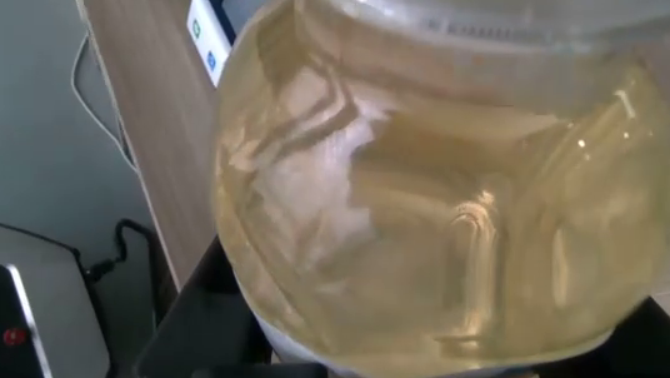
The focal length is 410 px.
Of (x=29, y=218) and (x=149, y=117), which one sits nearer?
(x=149, y=117)

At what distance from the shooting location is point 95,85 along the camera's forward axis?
1.179 meters

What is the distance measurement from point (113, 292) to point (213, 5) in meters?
0.780

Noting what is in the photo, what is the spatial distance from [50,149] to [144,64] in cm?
78.6

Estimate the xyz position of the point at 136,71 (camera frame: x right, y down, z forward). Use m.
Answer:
(-0.213, -0.126, 0.447)

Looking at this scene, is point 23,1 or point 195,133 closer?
point 195,133

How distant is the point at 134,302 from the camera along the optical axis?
97.3 cm

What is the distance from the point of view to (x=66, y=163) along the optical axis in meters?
1.053

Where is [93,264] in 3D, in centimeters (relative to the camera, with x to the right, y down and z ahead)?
(-56.3, 17.7, 97.3)

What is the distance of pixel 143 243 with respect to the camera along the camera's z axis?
1.038 metres

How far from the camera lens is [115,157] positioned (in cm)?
110.8

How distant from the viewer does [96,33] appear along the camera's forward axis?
0.448 metres

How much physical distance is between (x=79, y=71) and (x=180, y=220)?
1.035 m

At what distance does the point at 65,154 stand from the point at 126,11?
0.745 meters

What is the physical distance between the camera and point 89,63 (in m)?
1.199

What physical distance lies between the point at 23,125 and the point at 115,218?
13.01 inches

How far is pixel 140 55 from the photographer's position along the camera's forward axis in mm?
457

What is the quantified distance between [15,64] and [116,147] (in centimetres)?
34.1

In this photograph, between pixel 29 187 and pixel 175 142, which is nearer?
pixel 175 142

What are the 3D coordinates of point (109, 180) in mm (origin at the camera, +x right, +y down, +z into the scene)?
(-581, -21, 1076)

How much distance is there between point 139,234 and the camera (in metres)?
1.045
